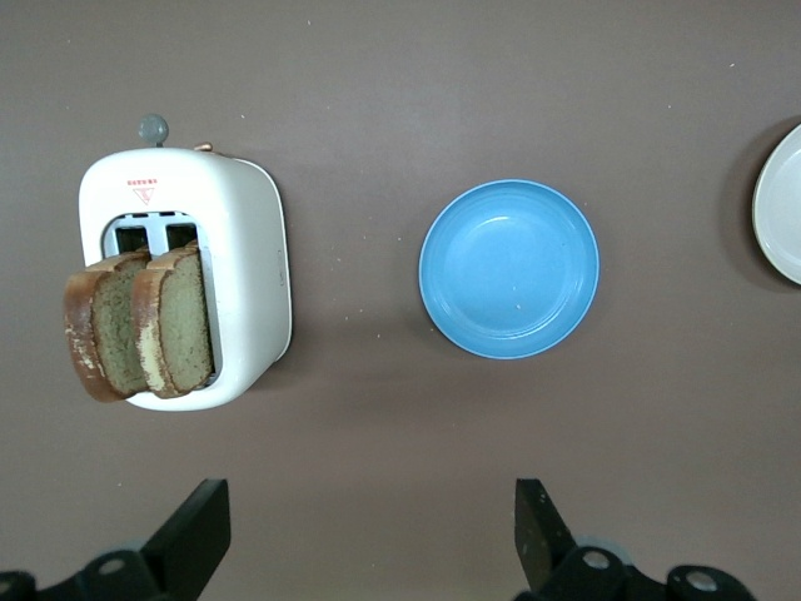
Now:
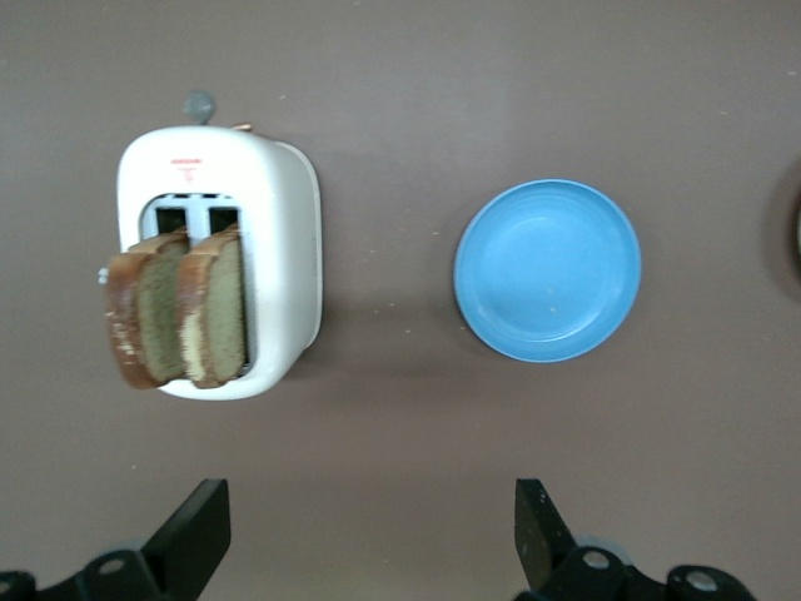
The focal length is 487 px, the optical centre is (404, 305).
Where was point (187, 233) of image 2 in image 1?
[148, 251]
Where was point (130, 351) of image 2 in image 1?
[91, 365]
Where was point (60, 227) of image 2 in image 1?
[35, 252]
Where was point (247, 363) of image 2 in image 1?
[213, 373]
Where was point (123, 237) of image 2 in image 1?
[86, 257]
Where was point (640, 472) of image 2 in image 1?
[617, 463]
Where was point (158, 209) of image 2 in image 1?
[119, 229]
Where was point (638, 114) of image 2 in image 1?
[588, 112]
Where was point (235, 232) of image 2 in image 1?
[194, 247]
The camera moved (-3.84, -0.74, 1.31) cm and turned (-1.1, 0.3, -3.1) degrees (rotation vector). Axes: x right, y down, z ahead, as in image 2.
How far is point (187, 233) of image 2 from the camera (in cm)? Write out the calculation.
Same point in image 1: (148, 251)
Lens distortion: small
Without the rotation = (148, 251) rotated by (1.1, -0.3, 3.1) degrees = (148, 227)
Parallax in x = 148 - 187 = -39 px
Pixels from centre = 148 - 404 = -256 px
Depth = (focal length * move right - pixels from centre * move ahead) / parallax = (487 * (-3.84) - (-256) * 1.31) / (-39) = (-1870.08 - (-335.36)) / (-39) = -1534.72 / (-39) = 39.4 cm
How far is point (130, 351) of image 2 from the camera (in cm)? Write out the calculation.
Same point in image 1: (91, 365)
Lens distortion: small
Without the rotation = (91, 365) rotated by (1.1, -0.3, 3.1) degrees = (85, 339)
Parallax in x = 85 - 130 = -45 px
Pixels from centre = 85 - 404 = -319 px
Depth = (focal length * move right - pixels from centre * move ahead) / parallax = (487 * (-3.84) - (-319) * 1.31) / (-45) = (-1870.08 - (-417.89)) / (-45) = -1452.19 / (-45) = 32.3 cm
